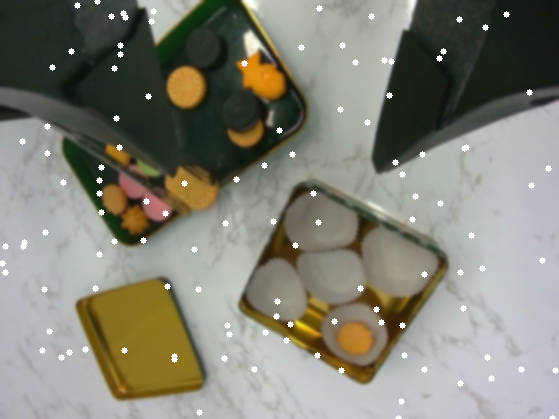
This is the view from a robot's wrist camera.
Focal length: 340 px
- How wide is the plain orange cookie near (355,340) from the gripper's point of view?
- Around 4.0 cm across.
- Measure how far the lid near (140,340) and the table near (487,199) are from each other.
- Estimated: 50.1 cm.
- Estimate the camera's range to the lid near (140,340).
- Roughly 51.7 cm.
